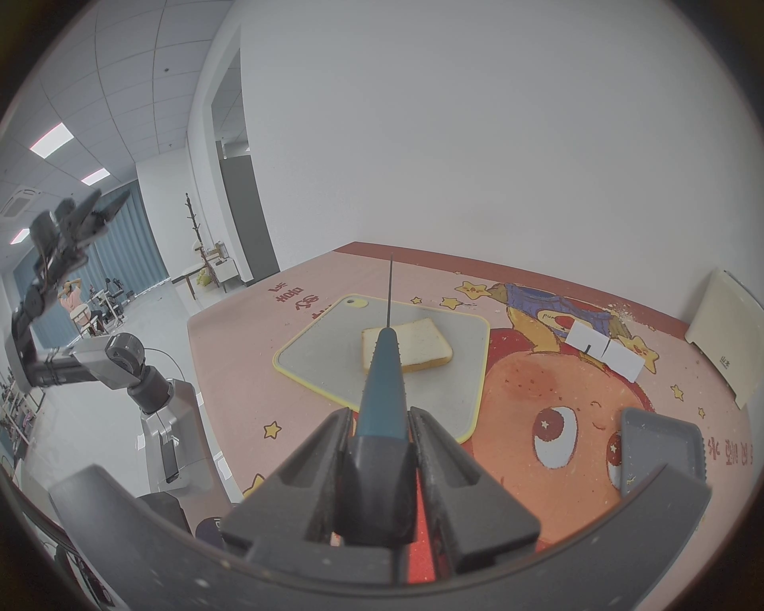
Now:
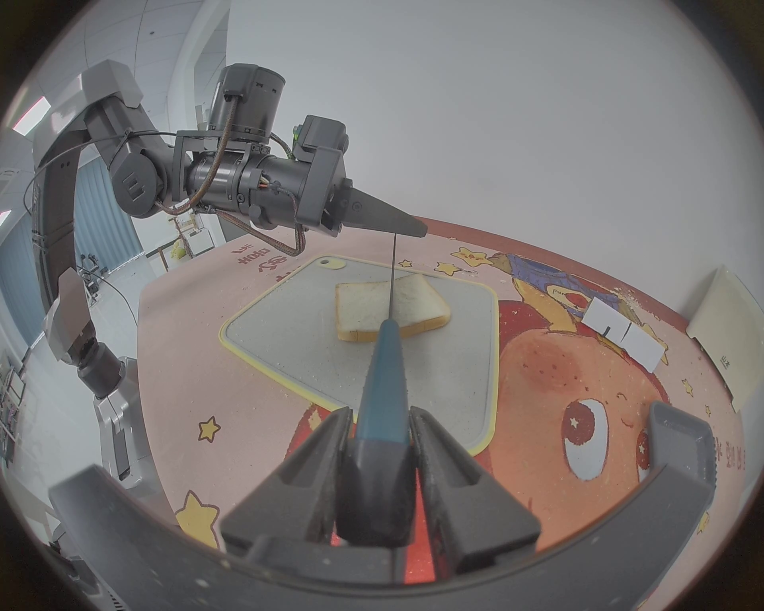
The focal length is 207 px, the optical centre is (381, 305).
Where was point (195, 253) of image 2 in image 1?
[221, 281]
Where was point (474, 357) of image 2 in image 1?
[464, 376]
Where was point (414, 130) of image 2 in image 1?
[420, 175]
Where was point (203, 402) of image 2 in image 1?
[265, 412]
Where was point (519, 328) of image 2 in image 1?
[506, 351]
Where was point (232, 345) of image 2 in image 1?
[285, 370]
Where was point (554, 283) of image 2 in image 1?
[546, 308]
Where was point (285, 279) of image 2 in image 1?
[320, 317]
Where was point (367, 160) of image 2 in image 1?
[380, 202]
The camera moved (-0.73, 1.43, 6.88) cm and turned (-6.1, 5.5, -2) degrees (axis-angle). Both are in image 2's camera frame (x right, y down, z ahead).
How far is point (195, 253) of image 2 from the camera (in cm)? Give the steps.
Match in image 1: (221, 281)
Lens distortion: too large to triangulate
Depth by eye ≈ 198.0 cm
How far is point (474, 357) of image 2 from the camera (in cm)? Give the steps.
Match in image 1: (464, 376)
Lens distortion: small
Without the rotation = (464, 376) rotated by (6.1, -5.5, 2) degrees = (438, 353)
Parallax in x = 438 - 474 = -36 px
Pixels from centre = 438 - 381 = 57 px
Depth = (focal length × move right - pixels from centre × move ahead) / parallax = (207 × (-0.73) - 57 × 6.88) / (-36) = (-151.11 - 392.16) / (-36) = -543.27 / (-36) = 15.1 cm
